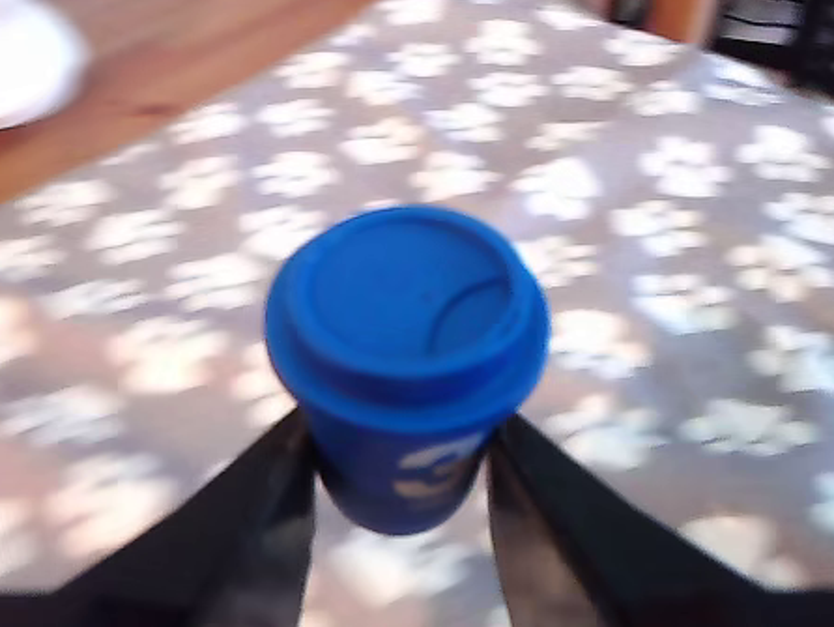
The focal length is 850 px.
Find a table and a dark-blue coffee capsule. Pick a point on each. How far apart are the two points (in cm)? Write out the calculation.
Table: at (696, 197), depth ≈ 35.7 cm
Dark-blue coffee capsule: at (404, 356), depth ≈ 9.6 cm
Offset across the image ≈ 14.0 cm
Depth offset = 35.7 - 9.6 = 26.1 cm
Straight-line distance = √(offset across the image² + depth offset²) = √(14.0² + 26.1²) = 29.6 cm
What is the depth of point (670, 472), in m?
0.259
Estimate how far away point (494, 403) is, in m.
0.096
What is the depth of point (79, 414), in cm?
29.1
